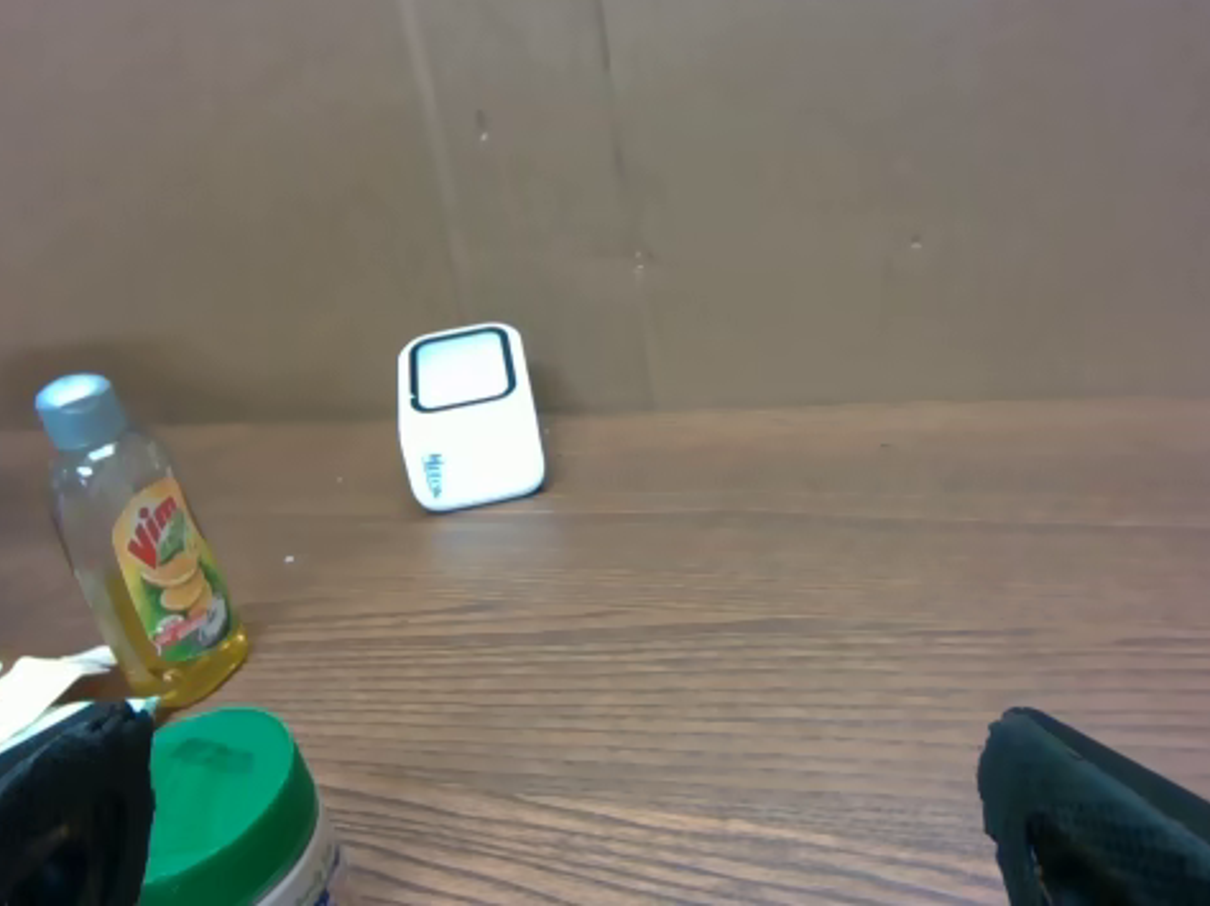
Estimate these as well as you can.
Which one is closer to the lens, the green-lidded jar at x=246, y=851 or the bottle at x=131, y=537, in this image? green-lidded jar
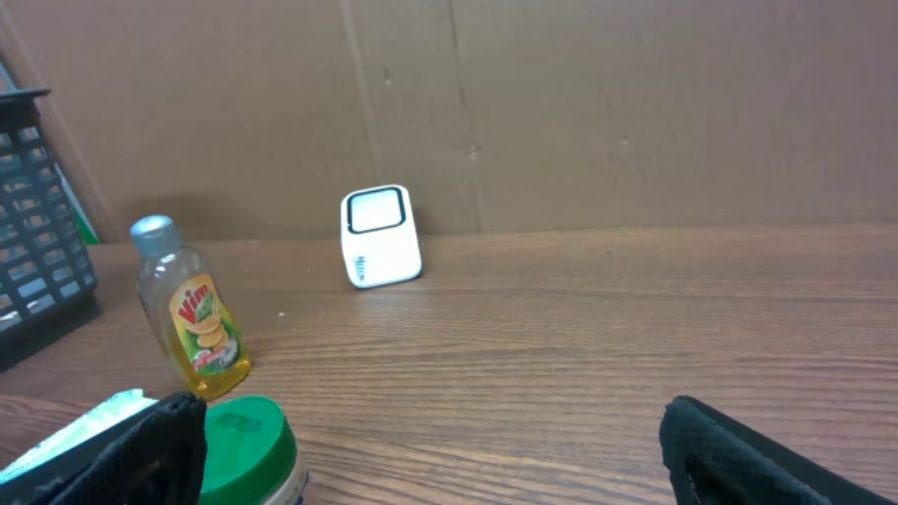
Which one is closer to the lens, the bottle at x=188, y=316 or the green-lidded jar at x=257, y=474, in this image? green-lidded jar
